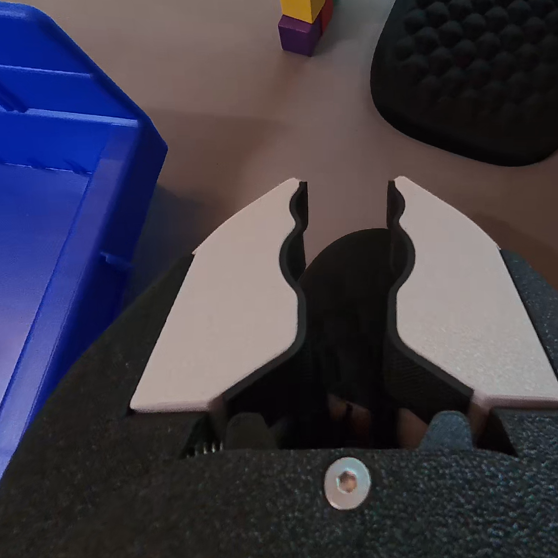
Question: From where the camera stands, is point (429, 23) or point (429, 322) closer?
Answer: Point (429, 322).

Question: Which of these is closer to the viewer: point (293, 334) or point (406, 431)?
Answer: Point (293, 334).

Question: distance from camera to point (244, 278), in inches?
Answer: 3.6 inches.

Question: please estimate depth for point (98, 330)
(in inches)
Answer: 7.1 inches.

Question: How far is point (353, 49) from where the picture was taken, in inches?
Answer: 9.0 inches.

